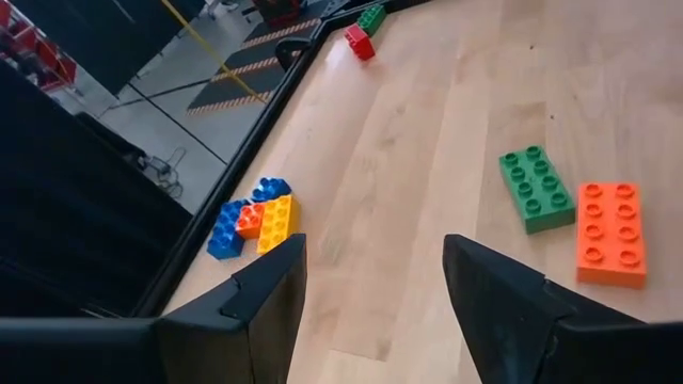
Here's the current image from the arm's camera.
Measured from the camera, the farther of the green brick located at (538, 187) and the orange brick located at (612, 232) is the green brick.
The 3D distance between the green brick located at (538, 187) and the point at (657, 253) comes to 8 cm.
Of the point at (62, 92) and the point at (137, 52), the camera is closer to the point at (62, 92).
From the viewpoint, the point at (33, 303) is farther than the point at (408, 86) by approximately 58 cm.
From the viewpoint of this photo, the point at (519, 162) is 26 cm away.
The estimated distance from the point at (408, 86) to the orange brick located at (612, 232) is 28 cm.
